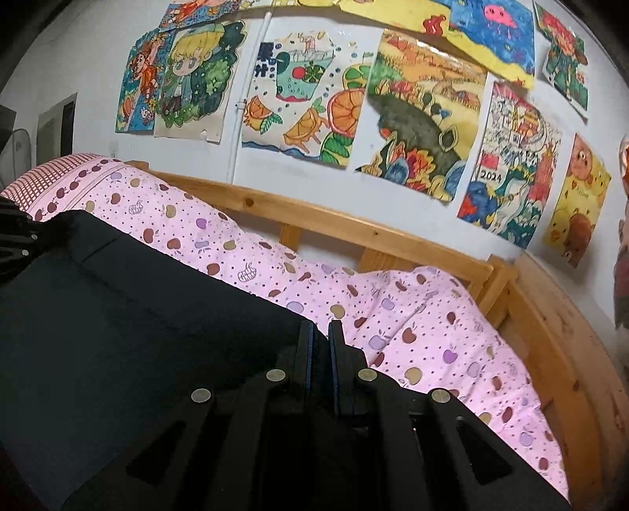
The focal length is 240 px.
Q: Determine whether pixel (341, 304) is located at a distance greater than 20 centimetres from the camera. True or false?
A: true
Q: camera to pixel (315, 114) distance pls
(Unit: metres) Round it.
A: 0.45 metres
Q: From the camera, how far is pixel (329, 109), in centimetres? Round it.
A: 44 centimetres
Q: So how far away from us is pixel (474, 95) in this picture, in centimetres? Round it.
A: 35 centimetres
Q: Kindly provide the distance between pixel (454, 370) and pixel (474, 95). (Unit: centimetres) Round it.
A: 54 centimetres
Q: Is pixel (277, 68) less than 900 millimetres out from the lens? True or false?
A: true
